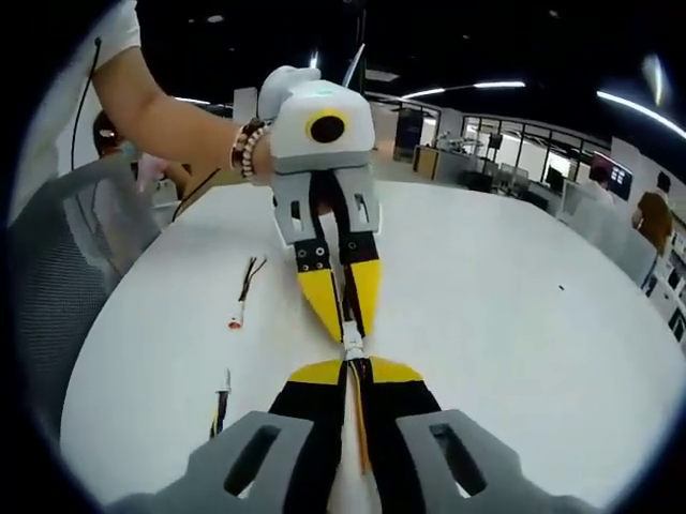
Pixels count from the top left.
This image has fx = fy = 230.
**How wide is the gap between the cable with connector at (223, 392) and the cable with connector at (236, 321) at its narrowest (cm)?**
3.9

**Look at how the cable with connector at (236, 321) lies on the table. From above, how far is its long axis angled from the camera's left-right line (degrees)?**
83

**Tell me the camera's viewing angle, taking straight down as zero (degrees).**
59

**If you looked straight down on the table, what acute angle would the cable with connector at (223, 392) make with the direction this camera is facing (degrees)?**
0

